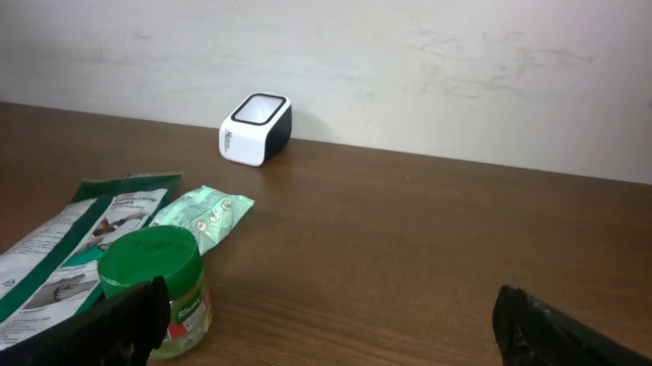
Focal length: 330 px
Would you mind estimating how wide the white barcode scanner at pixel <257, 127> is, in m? Around 0.122 metres, I'd say.
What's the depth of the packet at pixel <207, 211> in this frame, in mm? The packet at pixel <207, 211> sits about 353 millimetres away.
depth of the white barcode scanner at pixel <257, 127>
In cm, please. The white barcode scanner at pixel <257, 127> sits about 52.7 centimetres away.
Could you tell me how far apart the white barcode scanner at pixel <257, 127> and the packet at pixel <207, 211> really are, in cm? Looks like 21.2 centimetres.
